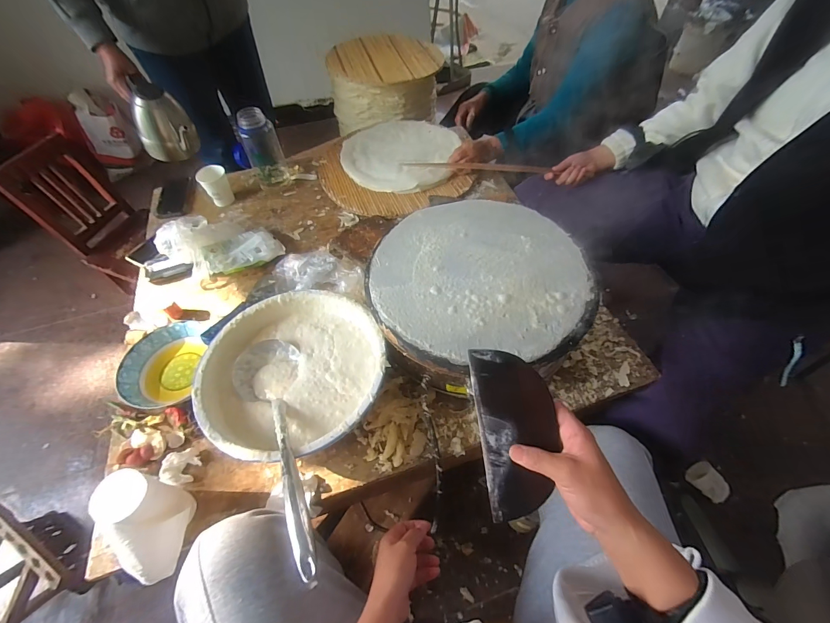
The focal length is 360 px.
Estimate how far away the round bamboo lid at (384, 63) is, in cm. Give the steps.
Opposite edges: (326, 66), (442, 53)
Real size ≈ 38.5 cm
Size in the image = √((442 − 326)² + (66 − 53)²) = 117 px
Depth = focal length × real size ÷ size in the image = 360 × 38.5 ÷ 117 = 118.5 cm
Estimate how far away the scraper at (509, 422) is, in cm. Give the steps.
Opposite edges: (500, 350), (525, 516)
Real size ≈ 17.0 cm
Size in the image = √((525 − 500)² + (516 − 350)²) = 168 px
Depth = focal length × real size ÷ size in the image = 360 × 17.0 ÷ 168 = 36.4 cm
